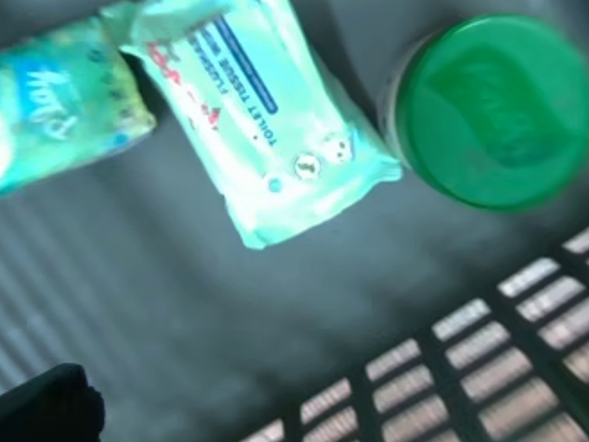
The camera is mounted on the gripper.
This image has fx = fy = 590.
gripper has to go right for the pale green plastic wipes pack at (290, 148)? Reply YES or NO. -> NO
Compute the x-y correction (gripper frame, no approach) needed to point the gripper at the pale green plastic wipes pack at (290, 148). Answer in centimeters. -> left 3.6 cm; down 2.0 cm
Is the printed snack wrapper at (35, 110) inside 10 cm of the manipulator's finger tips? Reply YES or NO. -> NO
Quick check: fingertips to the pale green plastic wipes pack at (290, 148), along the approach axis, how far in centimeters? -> 16.2 cm
